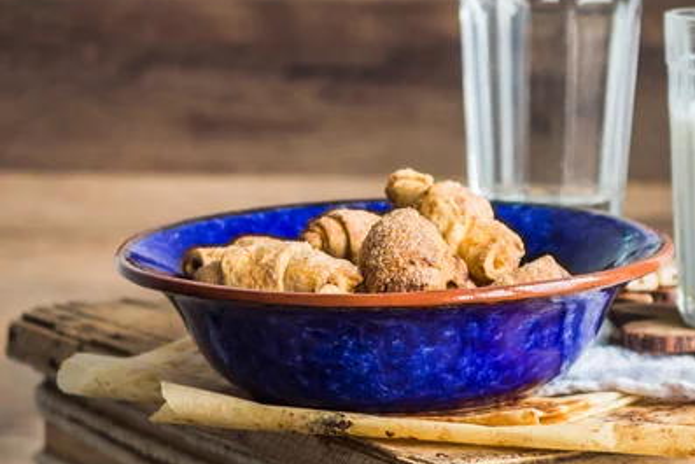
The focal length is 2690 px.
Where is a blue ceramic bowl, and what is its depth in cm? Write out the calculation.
Position in the image: (401, 323)
Edge pixels: (123, 275), (669, 254)
Apparent size = sqrt((669 - 123)^2 + (275 - 254)^2) = 546 px
True size: about 17.8 cm
Depth = focal length * true size / apparent size = 2690 * 17.8 / 546 = 87.7 cm
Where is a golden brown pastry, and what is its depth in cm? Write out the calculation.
Position in the image: (280, 268)
Edge pixels: (200, 268), (361, 277)
Apparent size = sqrt((361 - 200)^2 + (277 - 268)^2) = 161 px
True size: about 5.3 cm
Depth = focal length * true size / apparent size = 2690 * 5.3 / 161 = 88.6 cm
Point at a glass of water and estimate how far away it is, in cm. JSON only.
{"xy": [550, 25], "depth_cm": 106.7}
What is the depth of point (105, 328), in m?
1.051
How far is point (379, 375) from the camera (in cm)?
87.0
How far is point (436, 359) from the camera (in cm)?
87.0
